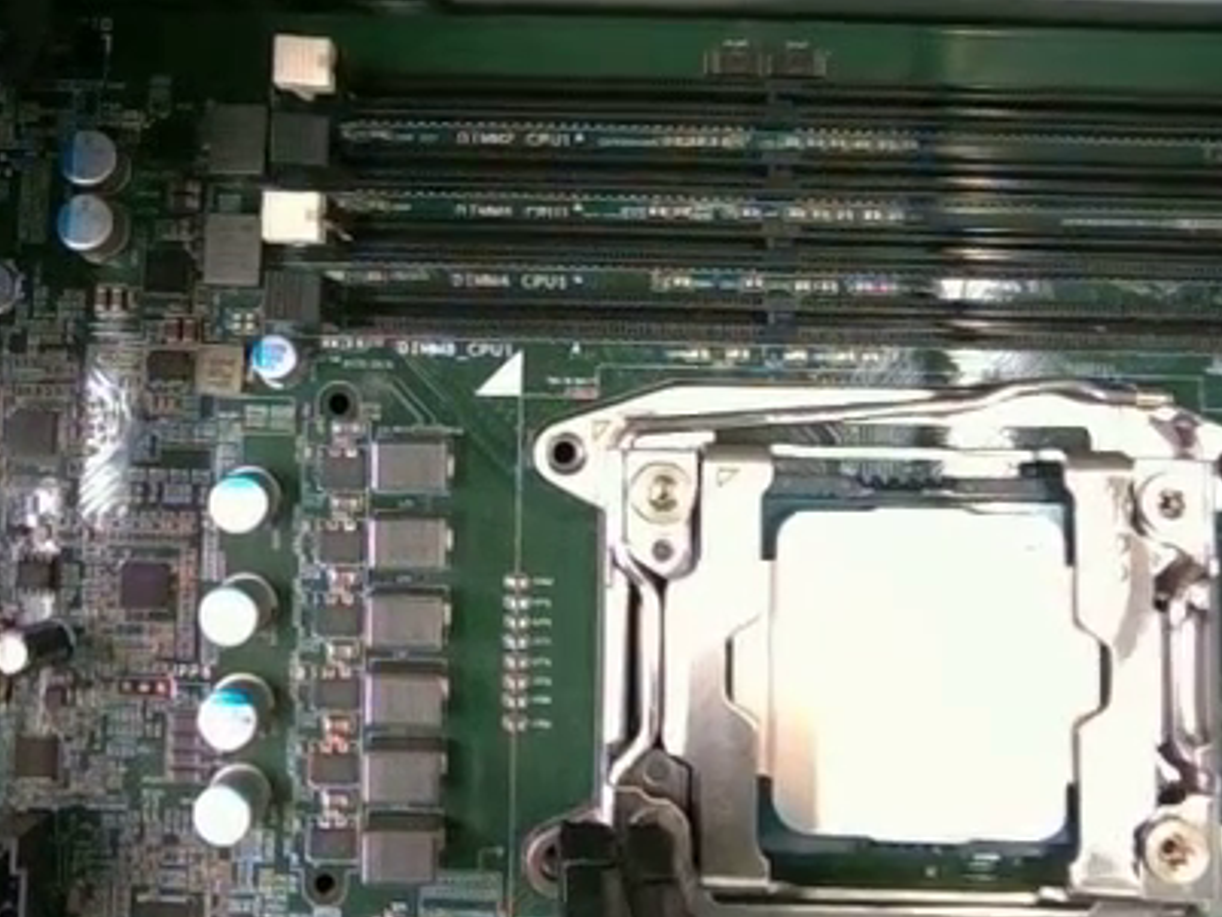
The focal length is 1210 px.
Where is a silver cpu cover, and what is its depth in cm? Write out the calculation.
Position in the image: (912, 629)
Endpoints: (600, 669), (1216, 664)
Size in the image = √((1216 - 600)² + (669 - 664)²) = 616 px
Actual size ≈ 8.3 cm
Depth = focal length × actual size / size in the image = 1210 × 8.3 / 616 = 16.3 cm
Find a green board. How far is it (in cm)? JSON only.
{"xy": [92, 421], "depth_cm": 16.9}
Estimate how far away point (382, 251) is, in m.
0.17
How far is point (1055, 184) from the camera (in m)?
0.17
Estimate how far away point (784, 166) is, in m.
0.17
